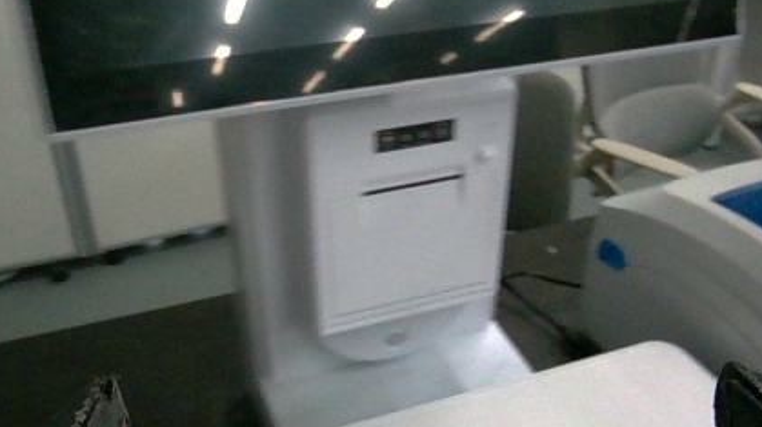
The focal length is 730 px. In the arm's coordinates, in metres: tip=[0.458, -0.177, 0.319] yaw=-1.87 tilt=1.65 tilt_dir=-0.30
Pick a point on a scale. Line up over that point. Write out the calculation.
Scale: at (410, 224)
Where the gripper would land: below the picture
Error right in the picture ≈ 0.027 m
Error up in the picture ≈ 0.321 m
Picture right, in the arm's axes = (cos(yaw), sin(yaw)) = (cos(-1.87), sin(-1.87)) = (-0.295, -0.956)
Picture up, in the arm's axes = (-sin(yaw), cos(yaw)) = (0.956, -0.295)
Move = error right × picture right + error up × picture up = 0.027 × (-0.295, -0.956) + 0.321 × (0.956, -0.295) = (0.299, -0.121) m
Goal = tip + move = (0.458, -0.177) + (0.299, -0.121) = (0.757, -0.298) m
Distance to move = √(0.299² + (-0.121)²) = 0.323 m
Lined up already (within 0.02 m)? 0.323 ≥ 0.02, so no
